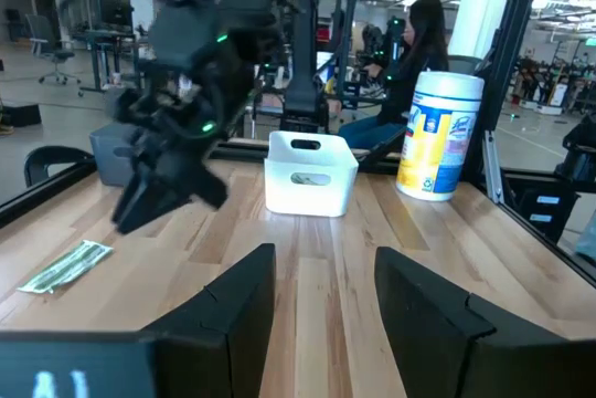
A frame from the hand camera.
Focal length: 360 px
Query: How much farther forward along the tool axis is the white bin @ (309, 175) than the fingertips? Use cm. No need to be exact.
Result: 40 centimeters
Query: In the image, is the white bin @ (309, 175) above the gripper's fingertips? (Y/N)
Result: Y
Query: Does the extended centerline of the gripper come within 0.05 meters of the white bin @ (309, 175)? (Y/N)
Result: N
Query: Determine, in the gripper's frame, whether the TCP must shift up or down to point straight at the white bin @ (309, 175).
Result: down
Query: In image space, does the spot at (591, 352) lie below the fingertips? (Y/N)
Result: Y
